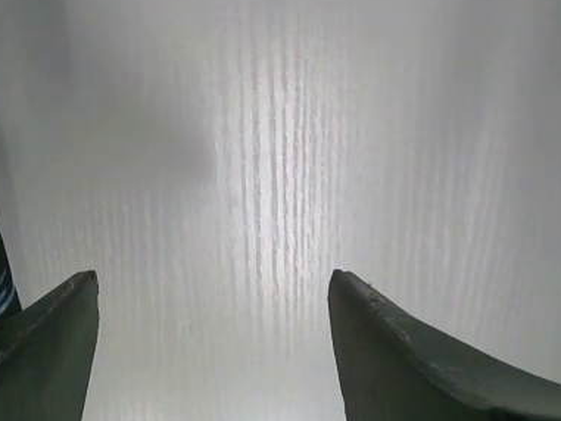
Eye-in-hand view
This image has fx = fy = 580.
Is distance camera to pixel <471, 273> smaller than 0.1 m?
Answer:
no
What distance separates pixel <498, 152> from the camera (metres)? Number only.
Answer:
0.215
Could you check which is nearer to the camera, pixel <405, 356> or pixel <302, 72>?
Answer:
pixel <405, 356>
